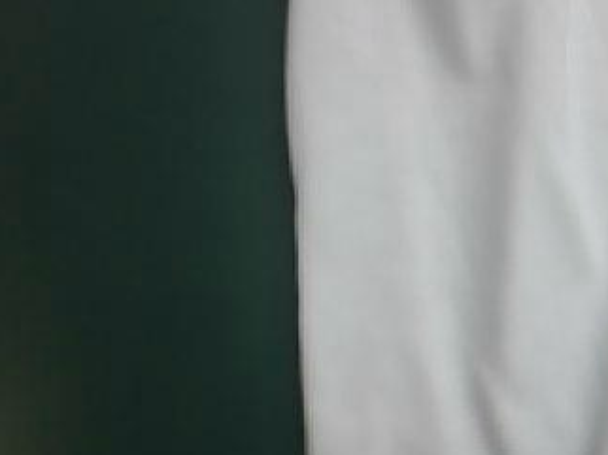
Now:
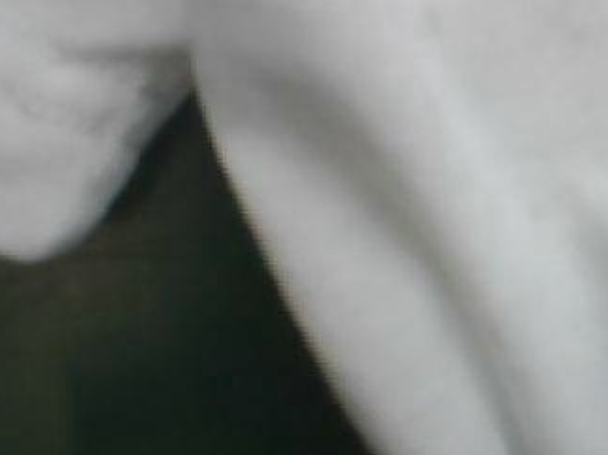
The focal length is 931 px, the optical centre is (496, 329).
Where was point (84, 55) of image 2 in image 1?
out of view
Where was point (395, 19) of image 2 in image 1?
out of view
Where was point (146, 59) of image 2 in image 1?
out of view
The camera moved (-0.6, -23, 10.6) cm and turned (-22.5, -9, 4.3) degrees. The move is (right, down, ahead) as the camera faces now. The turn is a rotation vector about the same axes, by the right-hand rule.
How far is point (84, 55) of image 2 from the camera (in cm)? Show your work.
In image 1: out of view, so can't triangulate
Depth by eye ≈ 9.7 cm
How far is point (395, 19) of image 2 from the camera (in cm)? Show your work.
In image 1: out of view, so can't triangulate
Depth by eye ≈ 9.7 cm
